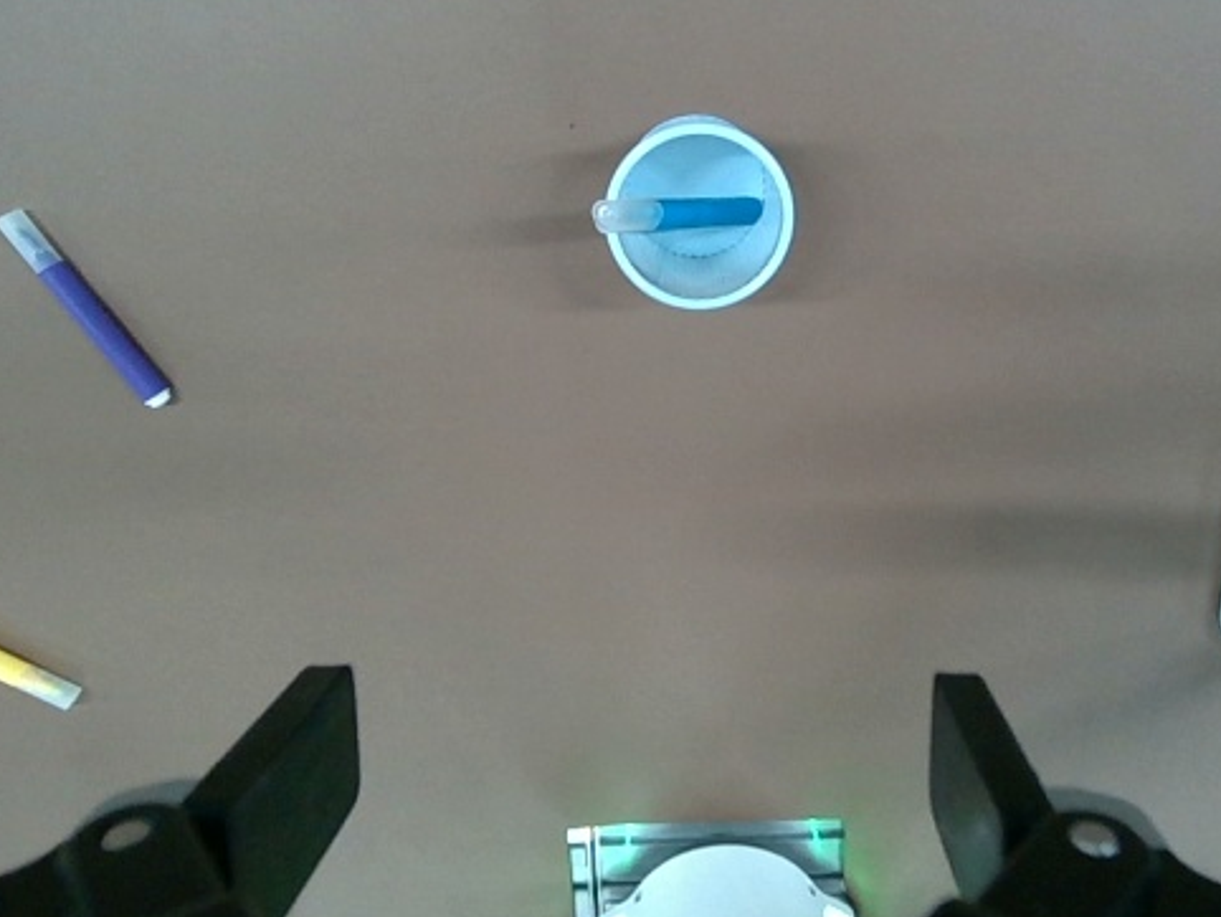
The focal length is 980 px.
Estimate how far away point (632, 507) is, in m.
0.62
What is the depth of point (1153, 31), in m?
0.54
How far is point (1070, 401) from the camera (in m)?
0.61
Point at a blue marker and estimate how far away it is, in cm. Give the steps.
Location: (16, 224)
Endpoints: (8, 214), (165, 402)
Apparent size = √((165 - 8)² + (402 - 214)²) = 245 px
Real size ≈ 13.4 cm
Depth = focal length × real size / apparent size = 980 × 13.4 / 245 = 53.6 cm
